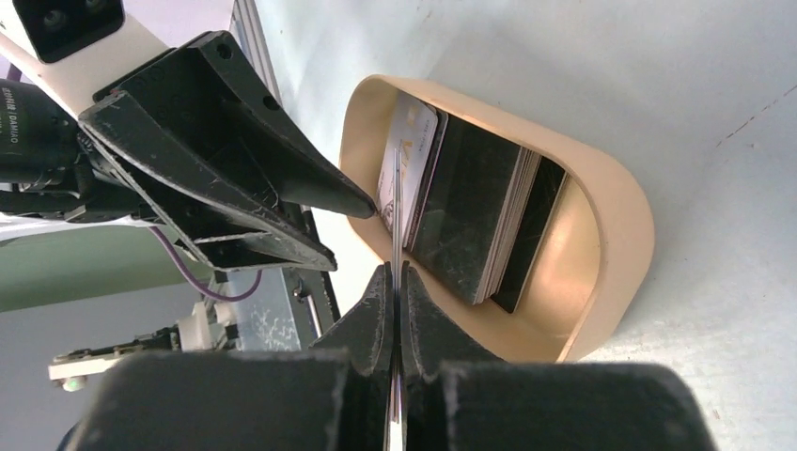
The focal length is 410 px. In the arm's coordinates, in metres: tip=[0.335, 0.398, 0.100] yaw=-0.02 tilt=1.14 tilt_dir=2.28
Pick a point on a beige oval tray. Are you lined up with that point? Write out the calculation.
Beige oval tray: at (587, 272)
Going straight down, the gripper lands at: (532, 247)
Gap right in the image ≈ 0.025 m
Gap up in the image ≈ -0.007 m
Image right, in the arm's axes = (cos(yaw), sin(yaw)) = (cos(-0.02), sin(-0.02)) = (1.000, -0.020)
Image up, in the arm's axes = (-sin(yaw), cos(yaw)) = (0.020, 1.000)
Move = gap right × image right + gap up × image up = 0.025 × (1.000, -0.020) + (-0.007) × (0.020, 1.000) = (0.025, -0.007) m
New position = tip + move = (0.335, 0.398) + (0.025, -0.007) = (0.360, 0.391) m
Distance to move = √(0.025² + (-0.007)²) = 0.026 m
Lined up (within 0.02 m)? 0.026 ≥ 0.02, so no
